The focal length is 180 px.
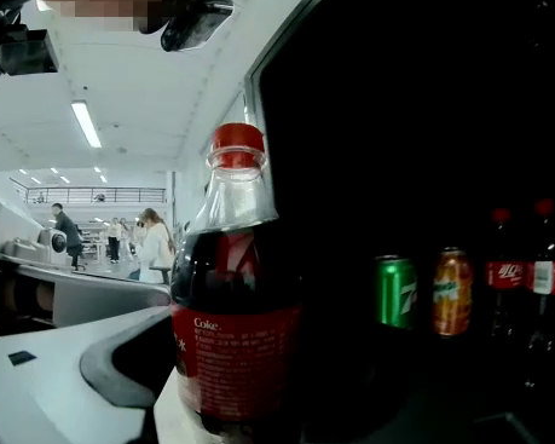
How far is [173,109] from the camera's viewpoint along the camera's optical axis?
223.2cm

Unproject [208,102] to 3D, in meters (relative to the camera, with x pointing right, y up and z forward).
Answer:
(-0.859, 1.620, 2.079)

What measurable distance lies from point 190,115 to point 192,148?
2.420 feet

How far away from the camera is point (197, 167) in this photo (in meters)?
3.005

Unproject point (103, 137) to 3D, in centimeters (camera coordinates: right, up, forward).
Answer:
(-301.7, 155.7, 218.3)

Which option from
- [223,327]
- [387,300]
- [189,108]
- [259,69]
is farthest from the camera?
[189,108]

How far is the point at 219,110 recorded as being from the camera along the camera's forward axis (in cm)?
217.0

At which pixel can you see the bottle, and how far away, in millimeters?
(236, 332), 69 millimeters

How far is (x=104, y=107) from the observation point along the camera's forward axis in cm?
163.9

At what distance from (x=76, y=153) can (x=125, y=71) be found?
2312mm

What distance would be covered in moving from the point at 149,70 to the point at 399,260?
274.6 cm

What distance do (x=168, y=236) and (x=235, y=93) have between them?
1.851 metres

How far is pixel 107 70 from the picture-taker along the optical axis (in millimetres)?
1177

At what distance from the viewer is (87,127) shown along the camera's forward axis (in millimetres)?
1536

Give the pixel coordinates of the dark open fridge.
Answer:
(475, 90)

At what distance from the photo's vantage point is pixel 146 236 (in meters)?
1.471

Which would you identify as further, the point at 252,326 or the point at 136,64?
the point at 136,64

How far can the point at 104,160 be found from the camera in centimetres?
255.9

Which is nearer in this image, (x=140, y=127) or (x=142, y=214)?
(x=142, y=214)
